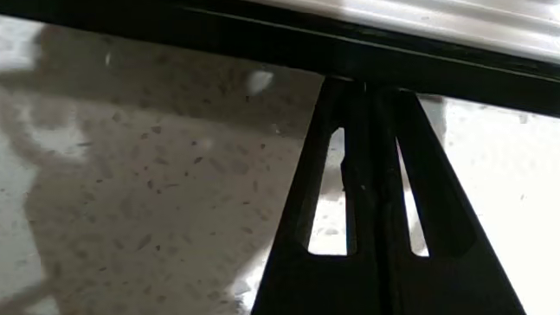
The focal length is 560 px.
How do the point at (x=3, y=86) and the point at (x=512, y=248) compare, which is closer to the camera? Answer in a sentence. Answer: Checking the point at (x=3, y=86) against the point at (x=512, y=248), the one with less depth is the point at (x=3, y=86).
The point at (x=512, y=248) and the point at (x=263, y=129): distance? Reply in plain English. Answer: Straight-line distance, the point at (x=512, y=248) to the point at (x=263, y=129): 3.8 inches.
Tell me the distance between the camera and the point at (x=250, y=184). Answer in a sentence. Answer: The range from the camera to the point at (x=250, y=184) is 6.9 inches.
Based on this photo, what's the distance between the point at (x=226, y=154) and the point at (x=234, y=230)? Answer in a sentence. Answer: A straight line from the point at (x=226, y=154) to the point at (x=234, y=230) would be 1.0 inches long.
How far does the point at (x=263, y=129) lie from the point of view of this shot? Answer in a sentence. Answer: The photo places the point at (x=263, y=129) at a depth of 6.7 inches.
depth from camera for the point at (x=226, y=154)
Answer in a sentence. Answer: The depth at the point at (x=226, y=154) is 6.7 inches.
How far does the camera sit from the point at (x=127, y=247)? Answer in a sentence. Answer: The point at (x=127, y=247) has a depth from the camera of 7.1 inches.
